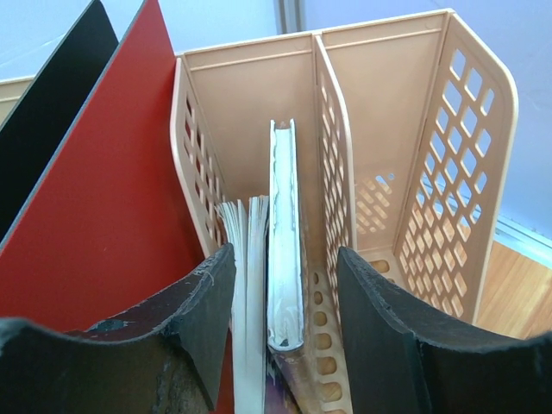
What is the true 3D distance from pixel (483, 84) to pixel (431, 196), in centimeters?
about 11.2 centimeters

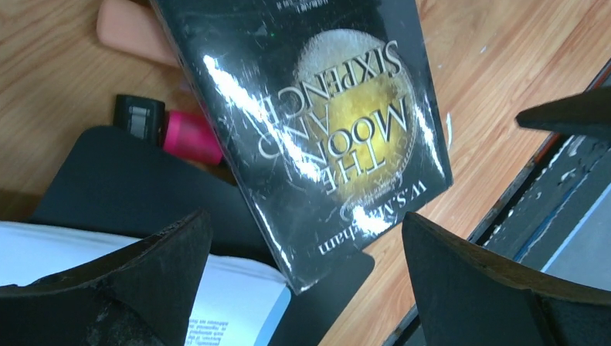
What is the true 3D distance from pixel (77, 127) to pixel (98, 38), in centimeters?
about 4.8 centimeters

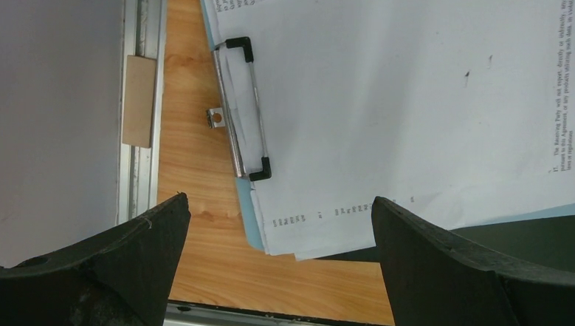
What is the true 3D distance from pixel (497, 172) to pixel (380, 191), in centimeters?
about 8.4 centimeters

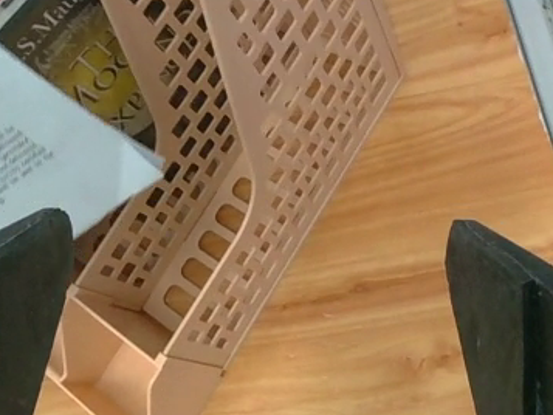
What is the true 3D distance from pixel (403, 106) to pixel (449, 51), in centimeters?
about 5.4 centimeters

